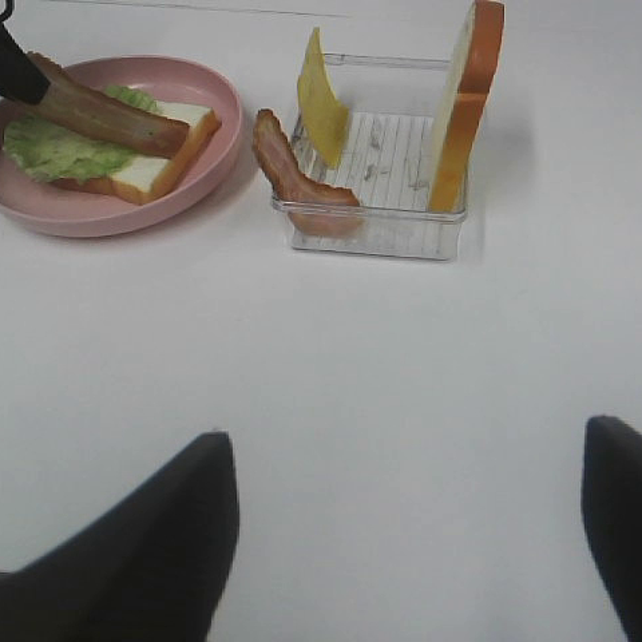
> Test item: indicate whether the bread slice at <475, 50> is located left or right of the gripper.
Right
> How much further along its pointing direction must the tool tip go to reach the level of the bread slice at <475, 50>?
About 335mm
